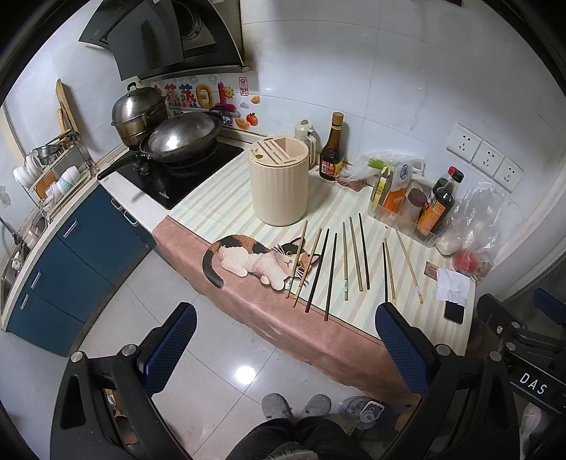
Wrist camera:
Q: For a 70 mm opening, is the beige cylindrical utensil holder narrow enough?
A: No.
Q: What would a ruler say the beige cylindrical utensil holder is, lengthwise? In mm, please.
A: Around 243 mm.
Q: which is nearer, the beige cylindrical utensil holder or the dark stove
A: The beige cylindrical utensil holder.
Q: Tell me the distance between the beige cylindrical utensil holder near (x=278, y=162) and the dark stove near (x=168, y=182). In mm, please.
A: Around 526 mm.
